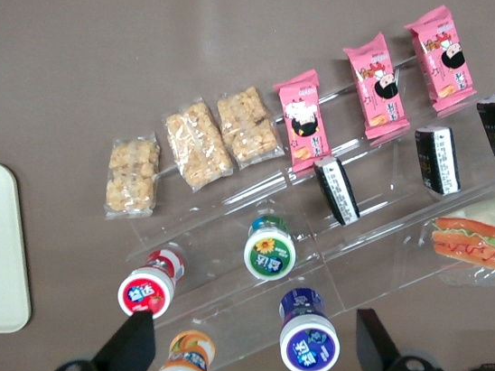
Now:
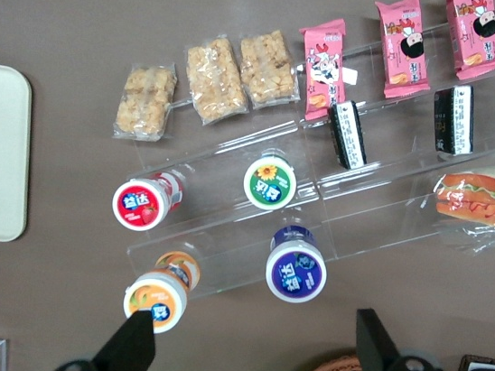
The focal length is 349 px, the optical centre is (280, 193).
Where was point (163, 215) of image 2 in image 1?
[170, 300]
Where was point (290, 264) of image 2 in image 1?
[303, 341]
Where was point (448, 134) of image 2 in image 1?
[434, 176]
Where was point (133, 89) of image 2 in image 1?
[118, 167]
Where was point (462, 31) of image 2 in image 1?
[432, 66]
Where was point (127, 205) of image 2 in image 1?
[133, 298]
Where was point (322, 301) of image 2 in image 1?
hidden
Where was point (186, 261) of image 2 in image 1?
[199, 340]
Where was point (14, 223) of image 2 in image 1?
[19, 312]
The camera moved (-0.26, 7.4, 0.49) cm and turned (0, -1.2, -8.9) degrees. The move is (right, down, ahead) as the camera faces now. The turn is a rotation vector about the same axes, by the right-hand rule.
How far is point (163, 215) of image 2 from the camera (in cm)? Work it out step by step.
Same point in image 1: (170, 300)
Lens distortion: small
With the camera's turn undone = (170, 300) rotated by (0, 1.2, 8.9) degrees = (163, 282)
Parallax in y = 282 − 215 = 67 px
Pixels from centre = 282 − 193 = 89 px
Depth = (focal length × move down − pixels from centre × move ahead) ÷ parallax = (349 × 7.4 − 89 × 0.49) ÷ 67 = (2582.6 − 43.61) ÷ 67 = 2538.99 ÷ 67 = 37.9 cm
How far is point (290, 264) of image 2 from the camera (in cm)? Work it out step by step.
Same point in image 1: (303, 341)
Lens distortion: small
With the camera's turn undone = (303, 341) rotated by (0, 1.2, 8.9) degrees = (287, 343)
Parallax in y = 343 − 264 = 79 px
Pixels from centre = 343 − 193 = 150 px
Depth = (focal length × move down − pixels from centre × move ahead) ÷ parallax = (349 × 7.4 − 150 × 0.49) ÷ 79 = (2582.6 − 73.5) ÷ 79 = 2509.1 ÷ 79 = 31.8 cm
